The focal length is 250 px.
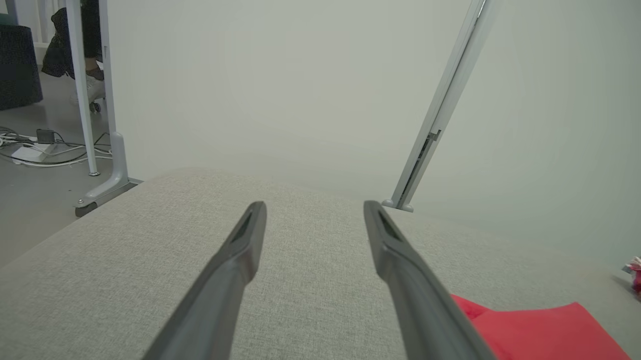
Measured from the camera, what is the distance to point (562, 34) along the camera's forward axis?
60.1 cm

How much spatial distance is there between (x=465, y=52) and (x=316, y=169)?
535 millimetres

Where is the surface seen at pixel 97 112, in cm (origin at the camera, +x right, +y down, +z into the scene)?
(-157.5, -44.9, 168.7)

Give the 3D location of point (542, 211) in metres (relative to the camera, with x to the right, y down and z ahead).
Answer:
(0.746, 0.121, 0.801)

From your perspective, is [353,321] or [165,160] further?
[165,160]

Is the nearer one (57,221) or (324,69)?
(324,69)

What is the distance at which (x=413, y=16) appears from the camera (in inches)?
24.45

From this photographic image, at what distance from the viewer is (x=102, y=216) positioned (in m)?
0.295

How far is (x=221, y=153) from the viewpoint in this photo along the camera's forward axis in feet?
2.661

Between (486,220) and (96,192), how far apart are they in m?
1.356

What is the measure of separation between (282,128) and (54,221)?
0.824 metres

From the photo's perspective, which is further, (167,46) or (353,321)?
(167,46)

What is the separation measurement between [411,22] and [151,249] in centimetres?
73.3

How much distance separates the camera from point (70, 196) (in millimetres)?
916

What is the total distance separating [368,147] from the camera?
0.764 m

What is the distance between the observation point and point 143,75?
28.01 inches

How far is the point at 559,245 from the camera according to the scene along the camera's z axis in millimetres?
842
